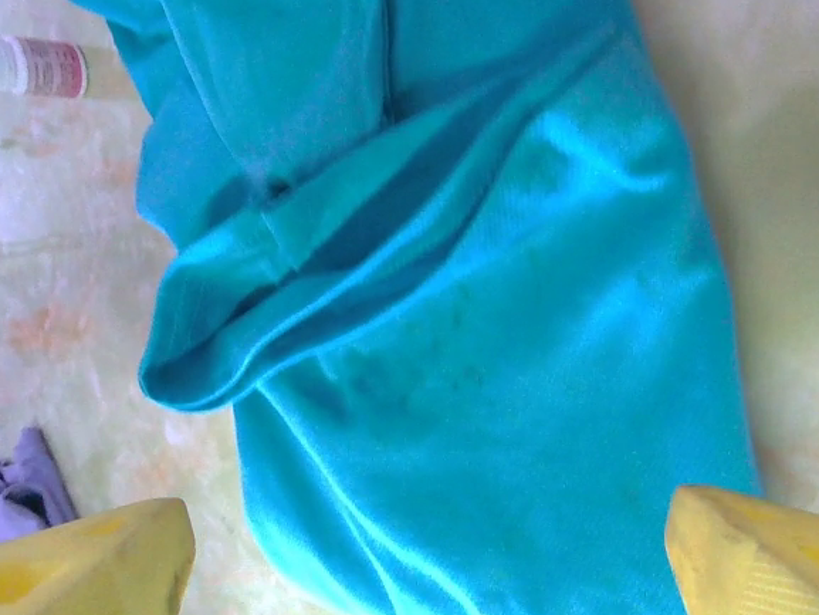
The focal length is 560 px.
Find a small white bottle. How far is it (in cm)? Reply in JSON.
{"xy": [26, 63], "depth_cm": 28.4}
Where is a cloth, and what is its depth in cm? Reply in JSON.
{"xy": [429, 557], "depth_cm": 18.1}
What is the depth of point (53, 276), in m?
0.40
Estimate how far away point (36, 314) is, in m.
0.44
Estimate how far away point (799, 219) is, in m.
0.12
